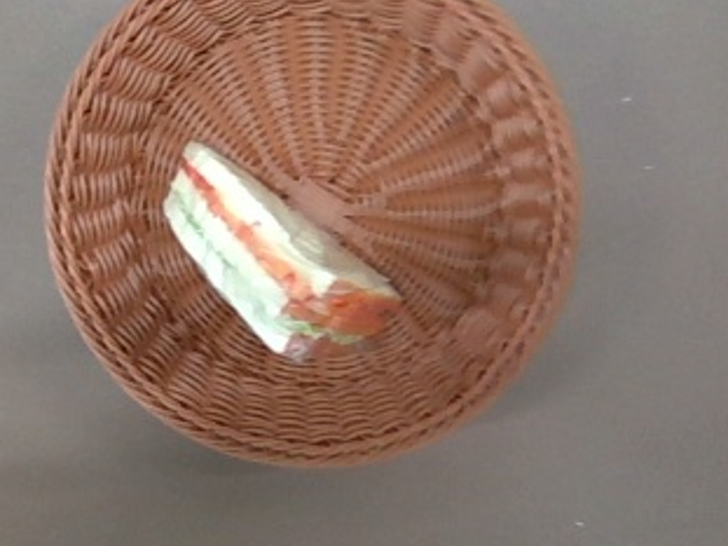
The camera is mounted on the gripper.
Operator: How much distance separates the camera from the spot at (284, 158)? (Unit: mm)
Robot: about 532 mm
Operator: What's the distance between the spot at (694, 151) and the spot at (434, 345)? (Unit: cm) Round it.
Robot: about 19 cm
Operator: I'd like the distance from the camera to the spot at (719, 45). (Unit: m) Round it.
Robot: about 0.54 m
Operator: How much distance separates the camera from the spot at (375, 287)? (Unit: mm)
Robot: about 480 mm
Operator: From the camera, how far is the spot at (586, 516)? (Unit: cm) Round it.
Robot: about 60 cm
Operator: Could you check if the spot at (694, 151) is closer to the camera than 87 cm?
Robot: yes
